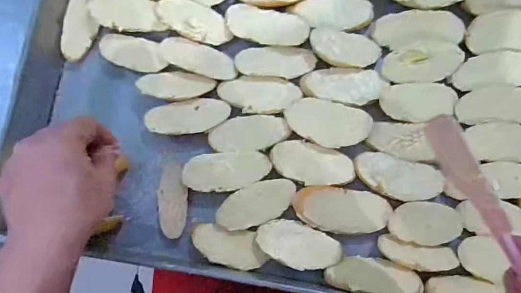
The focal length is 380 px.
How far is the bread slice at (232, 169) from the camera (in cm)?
38.4
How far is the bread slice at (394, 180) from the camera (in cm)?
38.5
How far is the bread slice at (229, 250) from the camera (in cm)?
37.8
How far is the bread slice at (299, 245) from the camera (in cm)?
37.8
